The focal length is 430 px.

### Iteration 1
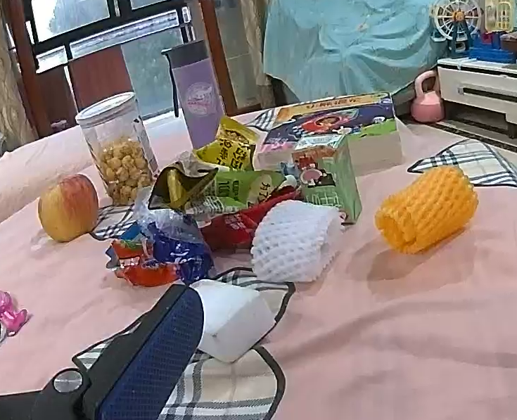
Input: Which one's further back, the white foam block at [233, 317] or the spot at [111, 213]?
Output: The spot at [111, 213].
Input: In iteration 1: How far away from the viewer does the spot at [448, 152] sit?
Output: ~50.1 centimetres.
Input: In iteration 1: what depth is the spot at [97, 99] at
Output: ~389.8 centimetres.

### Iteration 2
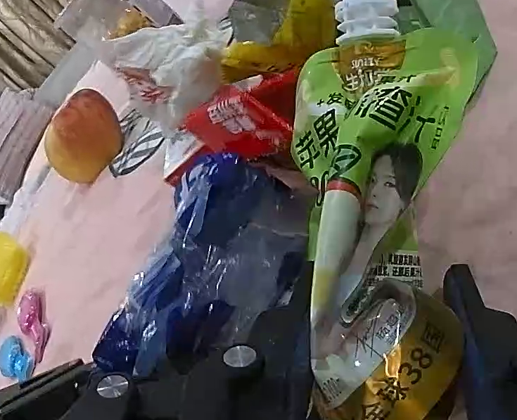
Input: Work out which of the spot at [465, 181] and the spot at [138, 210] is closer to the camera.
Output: The spot at [465, 181].
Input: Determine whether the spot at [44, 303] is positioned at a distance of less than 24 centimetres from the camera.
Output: Nope.

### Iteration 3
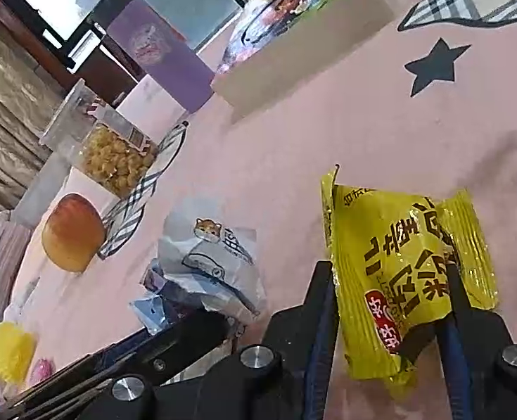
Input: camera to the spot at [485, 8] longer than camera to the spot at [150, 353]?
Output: Yep.
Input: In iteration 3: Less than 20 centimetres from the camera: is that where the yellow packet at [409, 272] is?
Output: Yep.
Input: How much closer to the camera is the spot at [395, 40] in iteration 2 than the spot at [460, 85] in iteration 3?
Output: 10.2 centimetres.
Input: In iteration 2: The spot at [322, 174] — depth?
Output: ~10.6 centimetres.
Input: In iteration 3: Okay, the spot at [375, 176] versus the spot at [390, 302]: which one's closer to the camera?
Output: The spot at [390, 302].
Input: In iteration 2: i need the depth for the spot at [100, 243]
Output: ~33.9 centimetres.
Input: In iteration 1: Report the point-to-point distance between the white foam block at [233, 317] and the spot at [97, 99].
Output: ~408.7 centimetres.
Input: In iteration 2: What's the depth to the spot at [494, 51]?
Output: ~15.3 centimetres.
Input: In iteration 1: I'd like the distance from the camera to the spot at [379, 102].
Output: ~60.1 centimetres.
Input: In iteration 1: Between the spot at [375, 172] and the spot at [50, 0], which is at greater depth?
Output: The spot at [50, 0].
